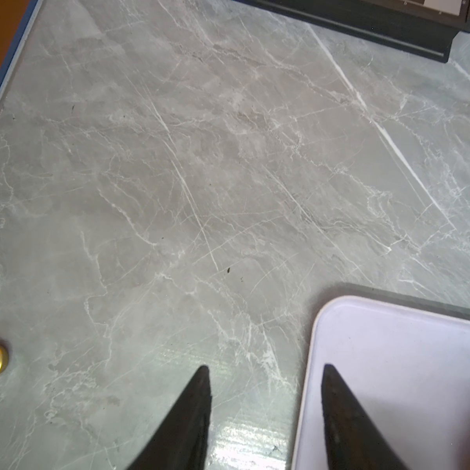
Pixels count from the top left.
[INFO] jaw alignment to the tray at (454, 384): 0.17 metres to the right; 0.13 metres down
